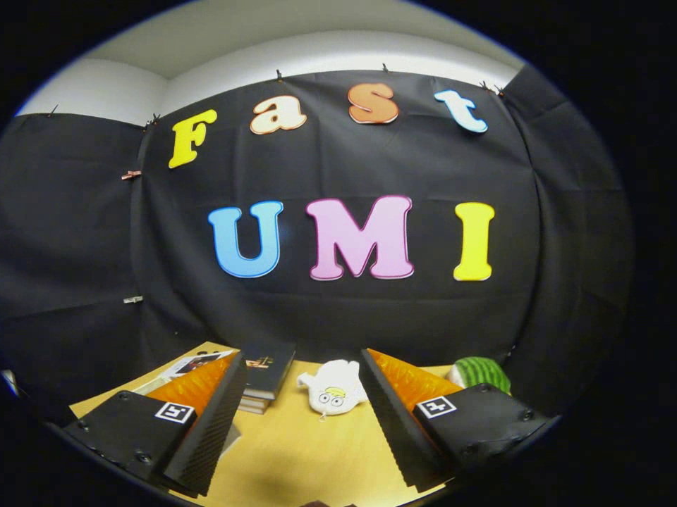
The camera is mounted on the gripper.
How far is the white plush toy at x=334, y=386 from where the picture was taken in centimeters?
46.9 centimetres
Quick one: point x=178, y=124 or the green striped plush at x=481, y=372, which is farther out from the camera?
Point x=178, y=124
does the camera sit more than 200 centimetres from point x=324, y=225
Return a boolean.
False
